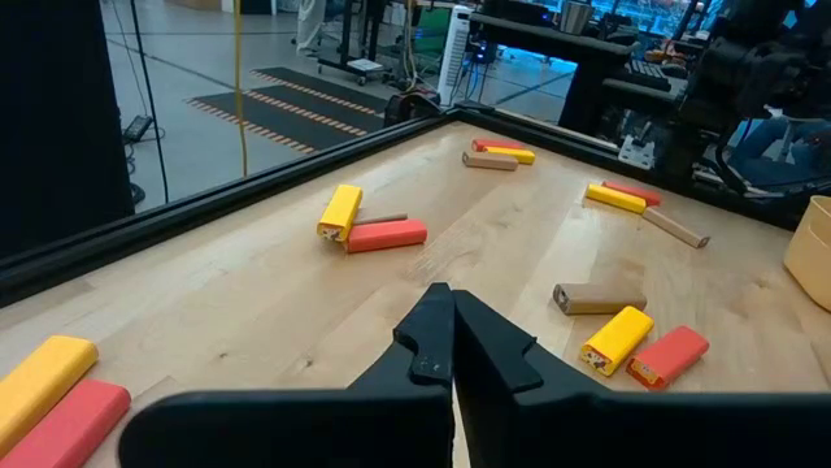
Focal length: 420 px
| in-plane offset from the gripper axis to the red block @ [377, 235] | 4.8 centimeters to the left and 6.8 centimeters down. |
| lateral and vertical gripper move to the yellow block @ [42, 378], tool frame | 19.3 centimeters to the left and 7.8 centimeters down. |
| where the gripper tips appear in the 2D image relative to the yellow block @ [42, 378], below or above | Above. |
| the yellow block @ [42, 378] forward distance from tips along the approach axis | 6.9 centimeters. |
